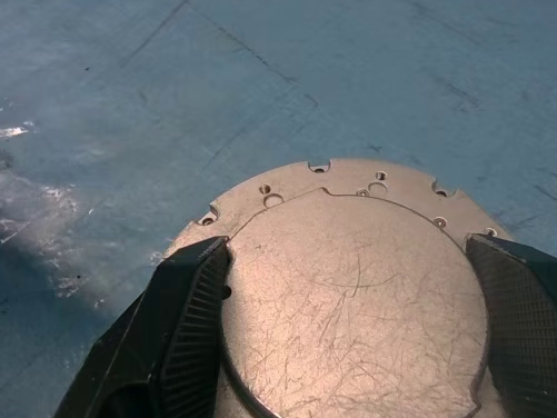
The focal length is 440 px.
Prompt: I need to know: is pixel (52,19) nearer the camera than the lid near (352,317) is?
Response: No.

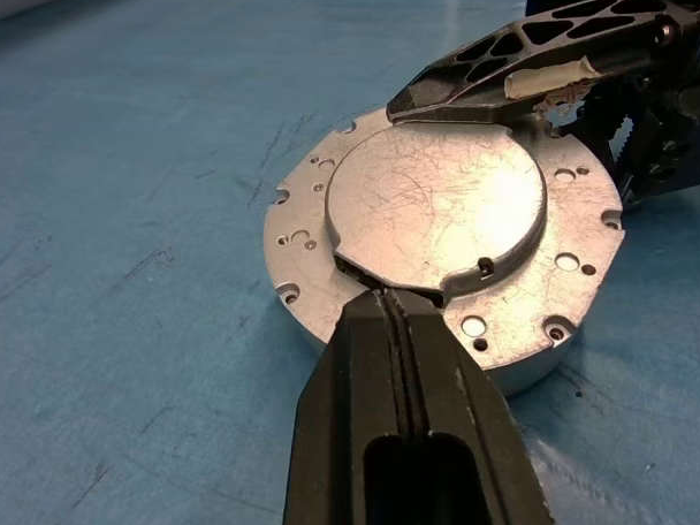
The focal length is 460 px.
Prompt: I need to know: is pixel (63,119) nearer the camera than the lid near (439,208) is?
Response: No.

